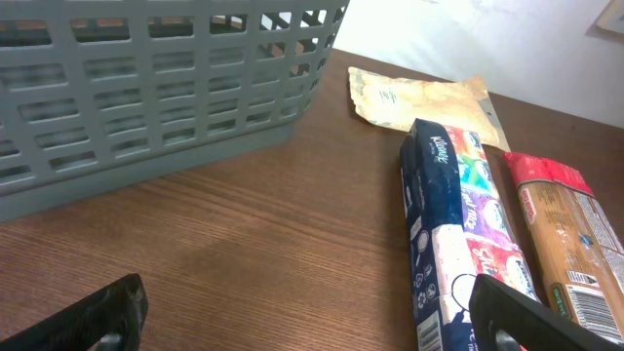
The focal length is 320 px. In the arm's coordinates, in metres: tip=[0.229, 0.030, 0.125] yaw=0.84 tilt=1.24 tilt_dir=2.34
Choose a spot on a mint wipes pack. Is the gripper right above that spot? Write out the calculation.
Mint wipes pack: pixel (462, 244)
Spot straight below the gripper: below the picture
Error right in the picture ≈ 0.129 m
Error up in the picture ≈ 0.086 m
Picture right, in the arm's axes = (cos(yaw), sin(yaw)) = (cos(0.84), sin(0.84)) = (0.667, 0.745)
Picture up, in the arm's axes = (-sin(yaw), cos(yaw)) = (-0.745, 0.667)
Move = error right * picture right + error up * picture up = 0.129 * (0.667, 0.745) + 0.086 * (-0.745, 0.667) = (0.022, 0.153) m
New position = tip + move = (0.229, 0.030) + (0.022, 0.153) = (0.251, 0.183) m
Length of the move = sqrt(0.022^2 + 0.153^2) = 0.155 m
Lined up (within 0.02 m)? 0.155 >= 0.02, so no
